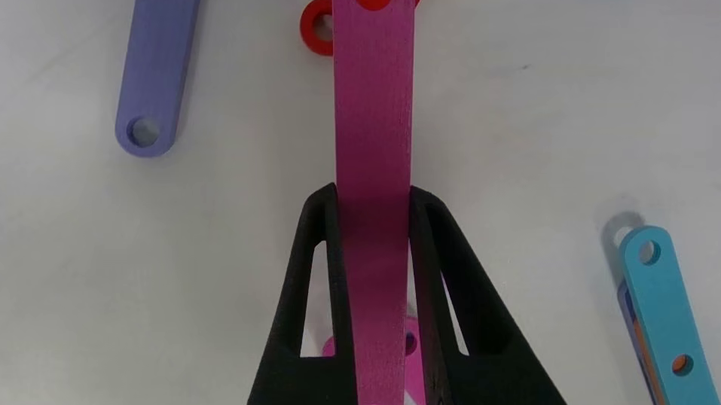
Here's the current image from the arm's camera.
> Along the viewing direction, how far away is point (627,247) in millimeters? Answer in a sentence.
The camera's distance to point (627,247) comes out to 184 mm.
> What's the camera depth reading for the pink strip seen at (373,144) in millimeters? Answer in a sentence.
The pink strip seen at (373,144) sits 116 mm from the camera.
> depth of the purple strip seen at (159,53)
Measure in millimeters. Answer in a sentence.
Along the camera's viewing axis, the purple strip seen at (159,53) is 154 mm out.
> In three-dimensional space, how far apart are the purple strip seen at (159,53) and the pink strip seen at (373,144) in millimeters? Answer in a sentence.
The estimated distance from the pink strip seen at (373,144) to the purple strip seen at (159,53) is 84 mm.
